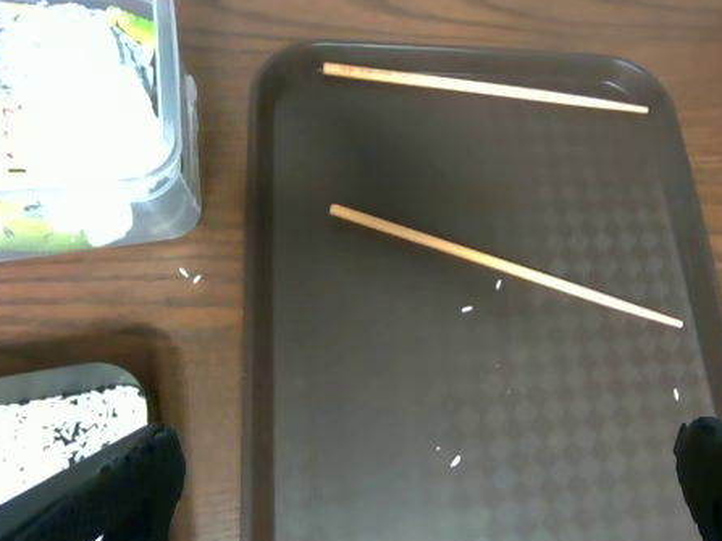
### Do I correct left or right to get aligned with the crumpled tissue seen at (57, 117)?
Left!

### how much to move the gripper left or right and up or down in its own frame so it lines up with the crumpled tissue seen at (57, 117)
You'd move 18.0 centimeters to the left and 2.5 centimeters up.

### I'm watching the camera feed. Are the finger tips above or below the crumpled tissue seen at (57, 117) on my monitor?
In the photo, the finger tips are below the crumpled tissue seen at (57, 117).

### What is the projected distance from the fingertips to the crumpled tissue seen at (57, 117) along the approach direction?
The crumpled tissue seen at (57, 117): 18.5 centimeters.

